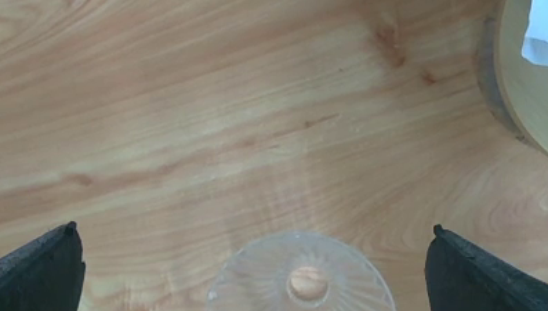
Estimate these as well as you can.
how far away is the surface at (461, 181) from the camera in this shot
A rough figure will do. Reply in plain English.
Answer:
The z-distance from the camera to the surface at (461, 181) is 36cm.
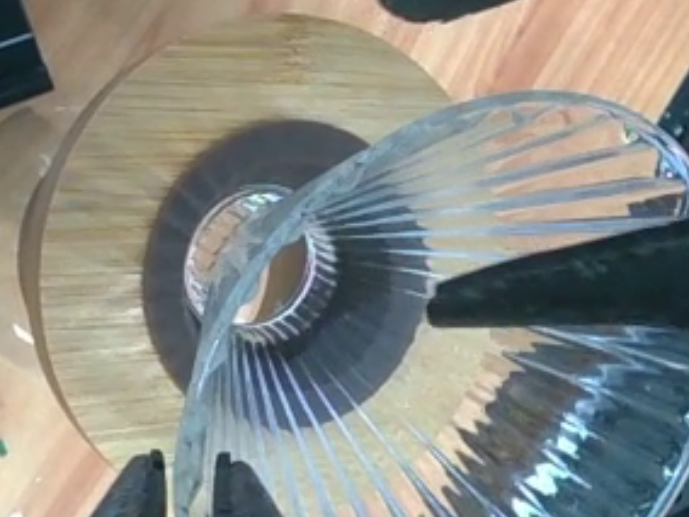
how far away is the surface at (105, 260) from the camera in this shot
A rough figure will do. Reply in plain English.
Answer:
The z-distance from the camera to the surface at (105, 260) is 19cm.
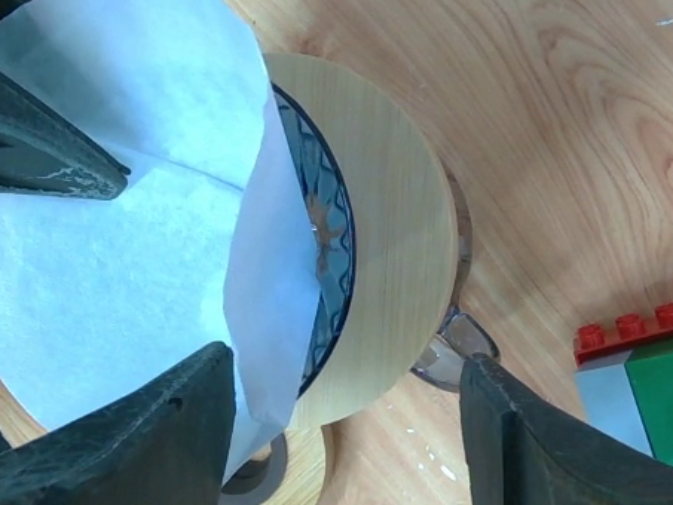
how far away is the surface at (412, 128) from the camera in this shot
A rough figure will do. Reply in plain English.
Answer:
The z-distance from the camera to the surface at (412, 128) is 19cm.
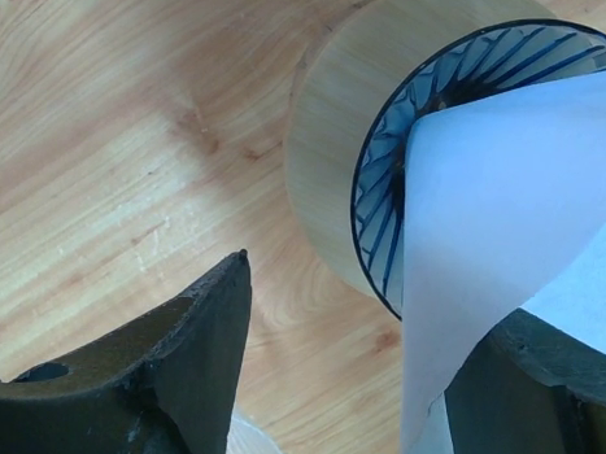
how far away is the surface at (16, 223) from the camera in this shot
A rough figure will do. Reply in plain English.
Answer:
The z-distance from the camera to the surface at (16, 223) is 29cm.
